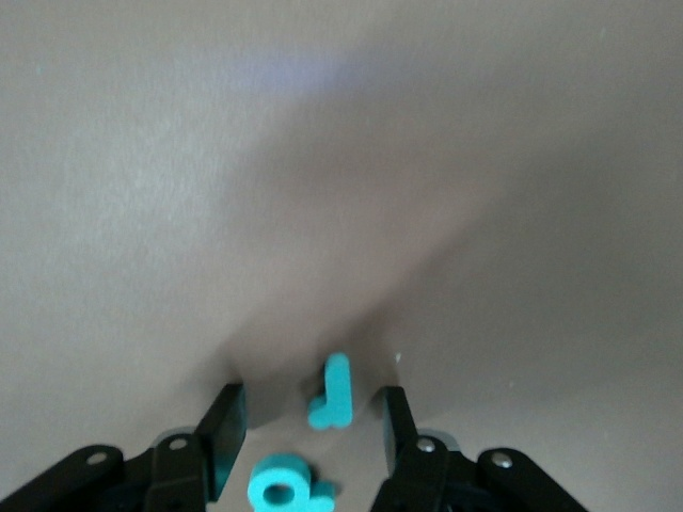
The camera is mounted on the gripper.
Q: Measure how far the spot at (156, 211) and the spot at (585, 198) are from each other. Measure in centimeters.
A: The segment joining the spot at (156, 211) and the spot at (585, 198) has a length of 14.5 centimetres.
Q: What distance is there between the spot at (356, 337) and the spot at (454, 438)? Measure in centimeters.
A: The 3D distance between the spot at (356, 337) and the spot at (454, 438) comes to 5.8 centimetres.
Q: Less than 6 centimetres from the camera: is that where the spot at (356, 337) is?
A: no
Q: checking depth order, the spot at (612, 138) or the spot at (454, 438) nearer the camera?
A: The spot at (612, 138) and the spot at (454, 438) differ in depth, and the closer of them is the spot at (612, 138).
